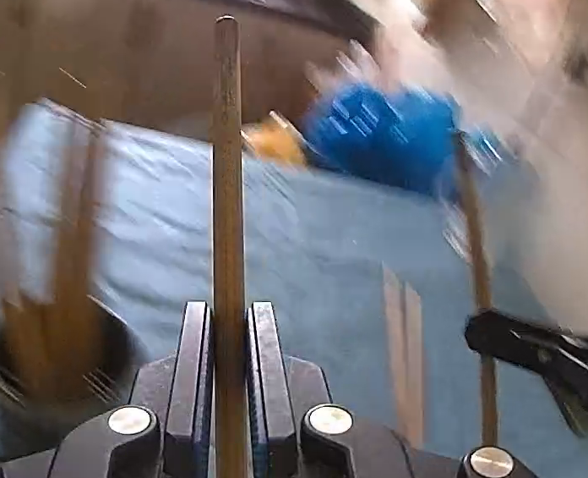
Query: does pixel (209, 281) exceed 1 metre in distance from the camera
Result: No
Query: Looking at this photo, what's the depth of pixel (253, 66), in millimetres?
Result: 1535 millimetres
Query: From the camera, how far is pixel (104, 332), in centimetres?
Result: 26.3 centimetres
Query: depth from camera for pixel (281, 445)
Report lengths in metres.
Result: 0.079 metres
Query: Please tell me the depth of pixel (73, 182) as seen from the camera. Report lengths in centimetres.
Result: 24.5 centimetres
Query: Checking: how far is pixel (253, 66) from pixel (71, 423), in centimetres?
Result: 146.0 centimetres
